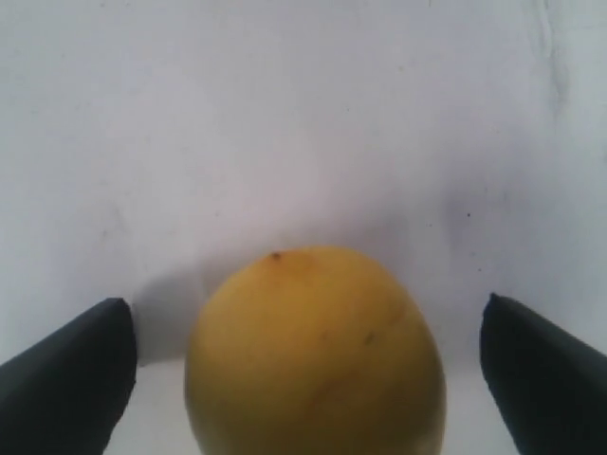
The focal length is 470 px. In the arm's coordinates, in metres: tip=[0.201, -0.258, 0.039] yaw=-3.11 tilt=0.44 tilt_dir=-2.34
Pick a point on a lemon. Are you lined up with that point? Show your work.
Lemon: at (318, 355)
Spot straight below the gripper: (308, 330)
Error right in the image ≈ -0.011 m (as if seen from straight overhead; perspective puts the point's pixel right of the landing spot)
Error up in the image ≈ 0.008 m (as if seen from straight overhead; perspective puts the point's pixel below the landing spot)
Image right, in the arm's axes = (cos(yaw), sin(yaw)) = (cos(-3.11), sin(-3.11)) = (-1.000, -0.032)
Image up, in the arm's axes = (-sin(yaw), cos(yaw)) = (0.032, -1.000)
Move = error right · image right + error up · image up = -0.011 · (-1.000, -0.032) + 0.008 · (0.032, -1.000) = (0.011, -0.008) m
Goal = tip + move = (0.201, -0.258) + (0.011, -0.008) = (0.212, -0.266) m
Distance to move = √(0.011² + (-0.008)²) = 0.014 m
Lined up (within 0.02 m)? 0.014 < 0.02, so yes
